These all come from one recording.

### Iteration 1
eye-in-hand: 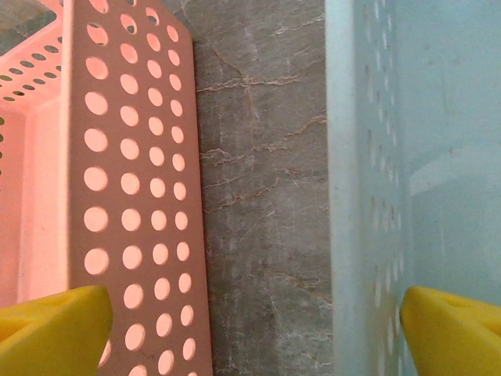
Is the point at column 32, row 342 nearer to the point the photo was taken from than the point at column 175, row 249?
Yes.

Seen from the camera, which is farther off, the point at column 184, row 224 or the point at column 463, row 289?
The point at column 184, row 224.

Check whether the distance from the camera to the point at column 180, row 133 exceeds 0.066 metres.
Yes.


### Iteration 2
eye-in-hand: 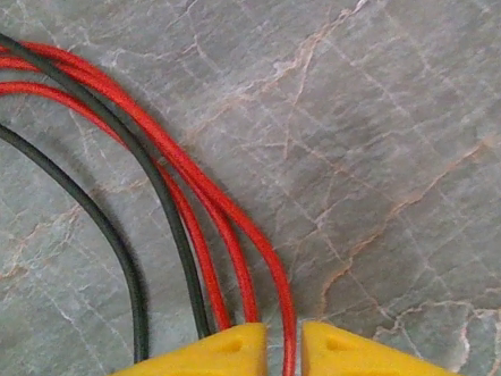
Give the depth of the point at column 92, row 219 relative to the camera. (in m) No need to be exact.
0.13 metres.

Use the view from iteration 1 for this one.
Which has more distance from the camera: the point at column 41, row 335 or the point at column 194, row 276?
The point at column 194, row 276.

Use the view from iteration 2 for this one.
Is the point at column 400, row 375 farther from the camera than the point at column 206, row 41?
No.

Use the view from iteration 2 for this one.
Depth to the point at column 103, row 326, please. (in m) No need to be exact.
0.13 metres.

